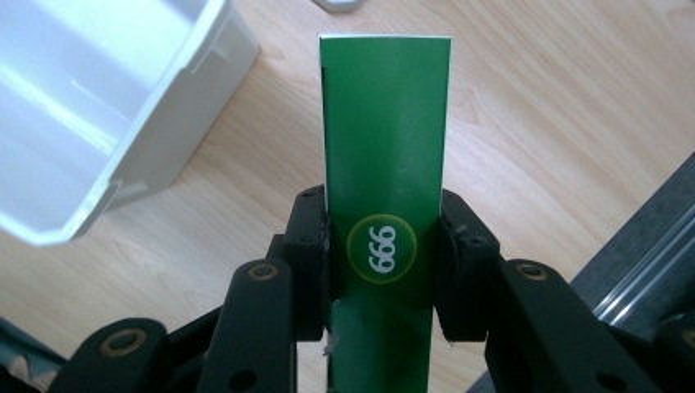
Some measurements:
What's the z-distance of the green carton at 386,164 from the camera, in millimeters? Its depth is about 84 millimeters.
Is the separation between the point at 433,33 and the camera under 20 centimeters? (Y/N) N
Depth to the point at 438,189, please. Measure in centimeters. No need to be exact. It's about 9 centimeters away.
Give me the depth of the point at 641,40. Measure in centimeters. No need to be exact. I'd say 30 centimeters.
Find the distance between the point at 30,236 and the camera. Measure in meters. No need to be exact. 0.19 meters.
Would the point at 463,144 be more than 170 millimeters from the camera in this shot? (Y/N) Y
